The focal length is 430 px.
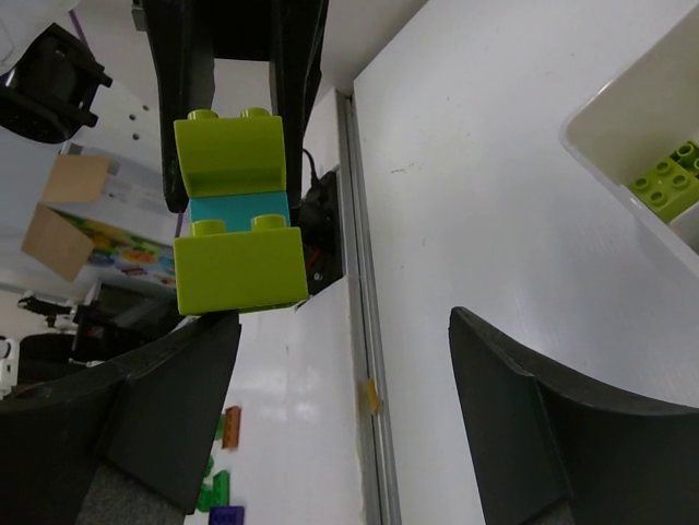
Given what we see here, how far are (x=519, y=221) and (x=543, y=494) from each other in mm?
357

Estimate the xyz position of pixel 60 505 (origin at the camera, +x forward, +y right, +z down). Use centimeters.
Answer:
(6.5, -4.6, 3.8)

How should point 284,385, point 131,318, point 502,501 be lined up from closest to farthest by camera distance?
point 502,501 < point 284,385 < point 131,318

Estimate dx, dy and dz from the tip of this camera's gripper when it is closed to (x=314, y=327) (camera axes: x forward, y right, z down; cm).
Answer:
(45.1, -5.7, 7.6)

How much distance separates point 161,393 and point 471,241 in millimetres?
382

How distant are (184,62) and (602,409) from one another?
0.483 ft

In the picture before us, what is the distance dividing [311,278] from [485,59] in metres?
0.36

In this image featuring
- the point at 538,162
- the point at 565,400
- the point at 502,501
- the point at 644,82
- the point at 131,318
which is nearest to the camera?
the point at 565,400

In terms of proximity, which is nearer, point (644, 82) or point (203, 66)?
point (203, 66)

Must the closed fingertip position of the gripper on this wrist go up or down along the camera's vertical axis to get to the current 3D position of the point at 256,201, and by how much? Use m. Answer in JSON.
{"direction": "up", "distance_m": 0.037}

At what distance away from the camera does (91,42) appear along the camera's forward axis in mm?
668

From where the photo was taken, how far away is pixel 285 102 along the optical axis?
5.75 inches

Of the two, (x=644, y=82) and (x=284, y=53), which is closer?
(x=284, y=53)

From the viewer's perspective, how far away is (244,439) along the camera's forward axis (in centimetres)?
65.5

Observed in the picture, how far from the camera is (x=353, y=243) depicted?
59.1cm

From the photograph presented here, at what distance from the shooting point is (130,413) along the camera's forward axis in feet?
0.26

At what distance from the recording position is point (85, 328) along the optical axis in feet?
7.11

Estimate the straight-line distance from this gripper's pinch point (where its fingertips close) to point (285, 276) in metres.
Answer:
0.04

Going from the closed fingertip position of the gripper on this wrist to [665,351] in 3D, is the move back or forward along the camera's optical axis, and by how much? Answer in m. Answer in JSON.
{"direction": "forward", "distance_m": 0.132}

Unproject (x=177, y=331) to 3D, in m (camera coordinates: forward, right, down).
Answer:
(0.113, -0.048, 0.019)

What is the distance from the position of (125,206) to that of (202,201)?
81.1cm

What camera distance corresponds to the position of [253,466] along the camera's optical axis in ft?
2.00

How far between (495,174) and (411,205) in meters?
0.12

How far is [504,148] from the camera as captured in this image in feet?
1.45

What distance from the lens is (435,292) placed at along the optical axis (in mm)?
453

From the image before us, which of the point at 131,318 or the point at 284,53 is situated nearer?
the point at 284,53

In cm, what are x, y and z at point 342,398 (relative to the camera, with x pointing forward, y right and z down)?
(50.6, -2.0, 16.4)
